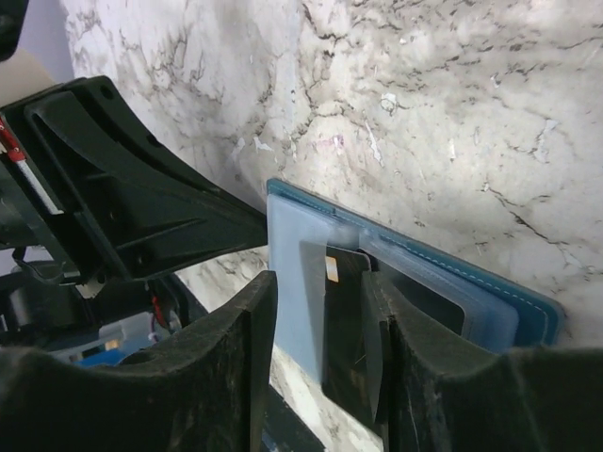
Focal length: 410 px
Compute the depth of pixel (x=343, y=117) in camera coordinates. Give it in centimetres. Roughly 17.1 cm
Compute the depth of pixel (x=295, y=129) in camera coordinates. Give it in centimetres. Roughly 20.1 cm
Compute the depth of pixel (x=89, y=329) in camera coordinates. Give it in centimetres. Roughly 43.5 cm
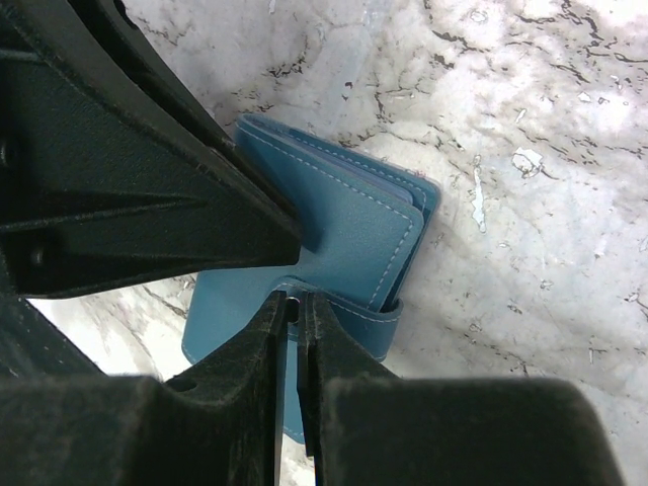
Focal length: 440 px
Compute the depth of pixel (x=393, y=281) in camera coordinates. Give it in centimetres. Roughly 13.8 cm
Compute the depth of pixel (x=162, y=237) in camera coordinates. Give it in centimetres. Roughly 12.5 cm
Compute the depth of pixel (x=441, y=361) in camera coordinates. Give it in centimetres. Roughly 15.6 cm
